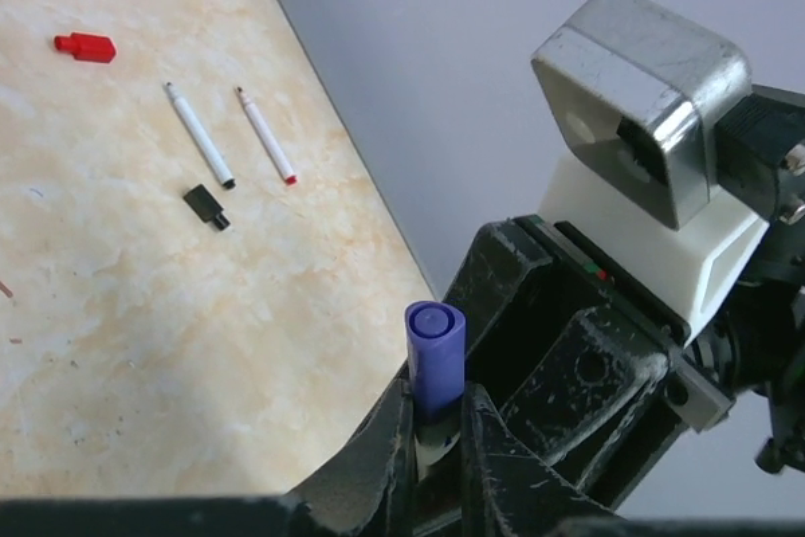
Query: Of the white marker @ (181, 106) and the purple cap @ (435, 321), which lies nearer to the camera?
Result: The purple cap is the nearer one.
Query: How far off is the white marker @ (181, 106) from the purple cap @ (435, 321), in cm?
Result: roughly 38 centimetres
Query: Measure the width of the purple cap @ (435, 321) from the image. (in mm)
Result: 12 millimetres, roughly.
